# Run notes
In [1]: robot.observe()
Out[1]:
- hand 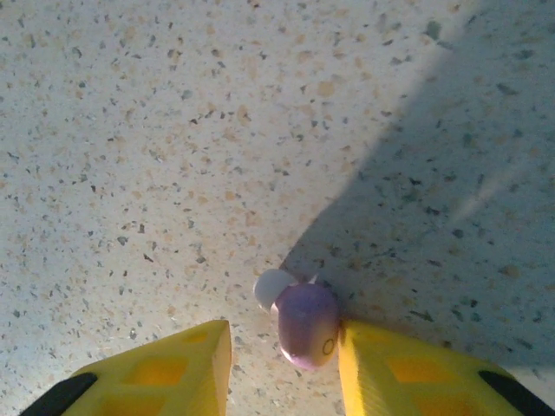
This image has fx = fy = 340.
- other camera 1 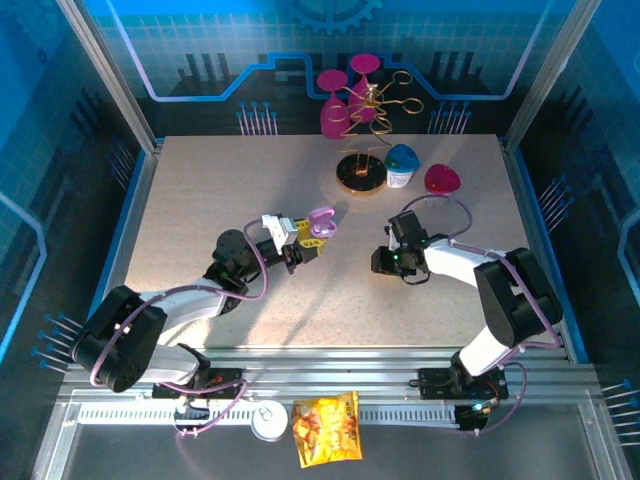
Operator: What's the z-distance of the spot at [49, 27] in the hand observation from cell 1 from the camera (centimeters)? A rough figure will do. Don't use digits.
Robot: Twelve centimetres
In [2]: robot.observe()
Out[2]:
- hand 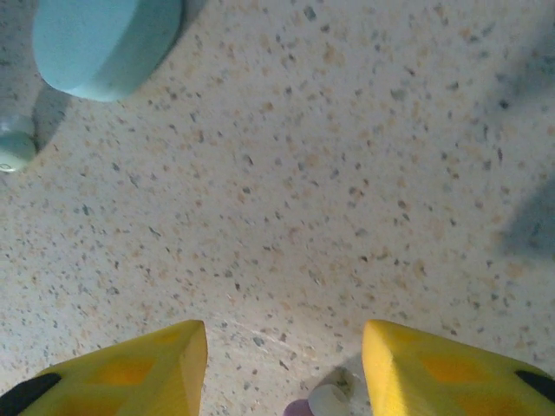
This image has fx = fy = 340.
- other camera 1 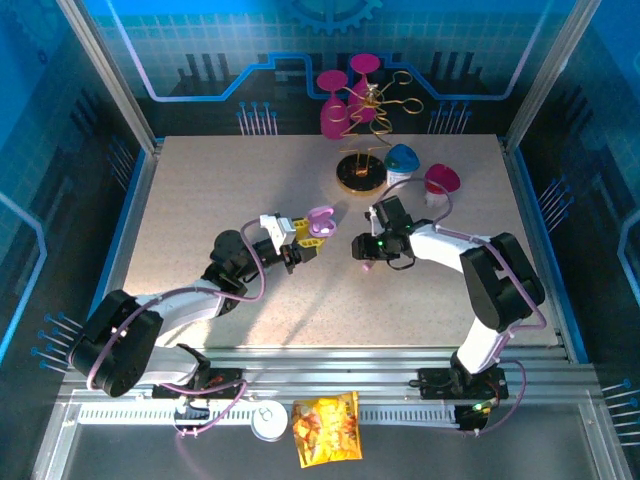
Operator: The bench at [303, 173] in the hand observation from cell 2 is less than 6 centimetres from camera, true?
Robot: No
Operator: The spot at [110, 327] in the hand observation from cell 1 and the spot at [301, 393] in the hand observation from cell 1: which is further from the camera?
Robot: The spot at [110, 327] in the hand observation from cell 1
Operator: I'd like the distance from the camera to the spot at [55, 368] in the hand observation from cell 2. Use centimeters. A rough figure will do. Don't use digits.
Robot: Seven centimetres
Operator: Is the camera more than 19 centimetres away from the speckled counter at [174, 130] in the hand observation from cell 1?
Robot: No
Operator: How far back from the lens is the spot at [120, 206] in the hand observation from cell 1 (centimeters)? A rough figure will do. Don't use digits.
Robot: Twelve centimetres
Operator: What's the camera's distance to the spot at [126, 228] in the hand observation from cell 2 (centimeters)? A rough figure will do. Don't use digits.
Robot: Fourteen centimetres
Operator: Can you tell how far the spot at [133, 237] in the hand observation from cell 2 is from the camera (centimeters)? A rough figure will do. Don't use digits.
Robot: Fourteen centimetres
